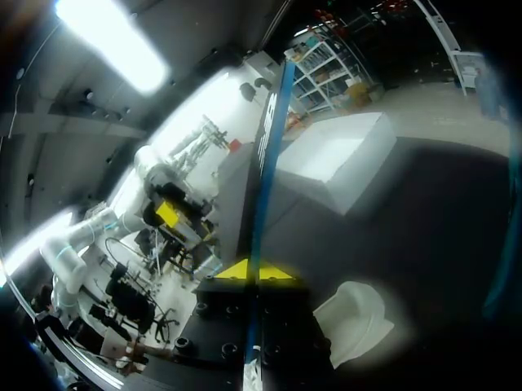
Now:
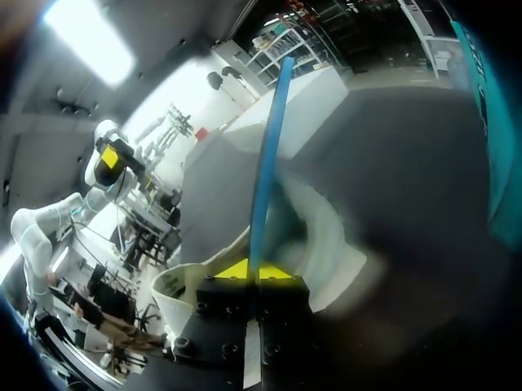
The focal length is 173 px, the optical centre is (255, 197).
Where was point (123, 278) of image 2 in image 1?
[143, 279]
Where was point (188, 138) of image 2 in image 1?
[221, 150]
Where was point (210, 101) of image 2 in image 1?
[242, 113]
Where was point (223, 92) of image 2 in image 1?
[256, 104]
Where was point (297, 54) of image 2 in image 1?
[329, 68]
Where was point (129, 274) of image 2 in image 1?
[150, 275]
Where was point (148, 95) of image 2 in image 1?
[181, 103]
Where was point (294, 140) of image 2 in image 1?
[347, 197]
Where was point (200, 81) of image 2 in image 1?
[232, 91]
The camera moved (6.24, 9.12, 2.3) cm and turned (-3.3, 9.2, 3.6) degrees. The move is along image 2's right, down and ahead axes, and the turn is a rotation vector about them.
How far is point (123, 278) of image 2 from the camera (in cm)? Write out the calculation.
Same point in image 1: (143, 279)
Lens distortion: too large to triangulate
Depth by eye ≈ 301.7 cm
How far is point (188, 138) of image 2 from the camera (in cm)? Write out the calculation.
Same point in image 1: (221, 150)
Lens distortion: too large to triangulate
Depth by eye ≈ 391.5 cm
